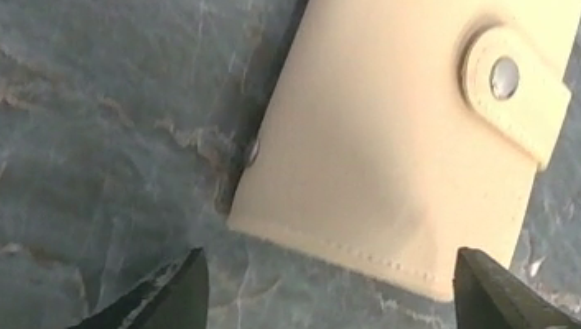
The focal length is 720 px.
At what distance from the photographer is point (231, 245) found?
15.8 cm

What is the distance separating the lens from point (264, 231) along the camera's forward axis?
14.7 cm

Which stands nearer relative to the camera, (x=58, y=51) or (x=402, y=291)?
(x=58, y=51)

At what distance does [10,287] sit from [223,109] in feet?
0.176

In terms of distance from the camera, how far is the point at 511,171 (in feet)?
0.576

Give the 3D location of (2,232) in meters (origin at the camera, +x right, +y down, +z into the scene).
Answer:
(-0.052, 0.012, 0.132)

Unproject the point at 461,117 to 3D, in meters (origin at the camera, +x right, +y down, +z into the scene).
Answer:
(0.040, -0.011, 0.165)

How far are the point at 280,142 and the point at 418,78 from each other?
36 millimetres

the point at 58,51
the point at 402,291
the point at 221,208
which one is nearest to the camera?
the point at 58,51

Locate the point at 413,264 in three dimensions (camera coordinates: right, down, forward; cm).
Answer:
(2.9, 2.3, 16.5)

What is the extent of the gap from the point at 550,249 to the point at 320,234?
4.03 inches

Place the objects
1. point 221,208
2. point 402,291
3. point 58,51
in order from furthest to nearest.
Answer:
point 402,291, point 221,208, point 58,51

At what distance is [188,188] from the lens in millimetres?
150

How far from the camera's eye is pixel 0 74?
0.128 m

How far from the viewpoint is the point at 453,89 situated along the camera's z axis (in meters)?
0.163

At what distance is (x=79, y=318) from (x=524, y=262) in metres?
0.133

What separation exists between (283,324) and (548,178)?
0.099 meters

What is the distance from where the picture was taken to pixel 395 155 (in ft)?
0.516

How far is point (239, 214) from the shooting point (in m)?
0.149

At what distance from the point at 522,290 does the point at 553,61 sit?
0.275 feet

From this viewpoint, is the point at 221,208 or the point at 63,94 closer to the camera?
the point at 63,94

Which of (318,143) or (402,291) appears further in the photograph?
(402,291)

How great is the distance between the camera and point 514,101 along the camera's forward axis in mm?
168
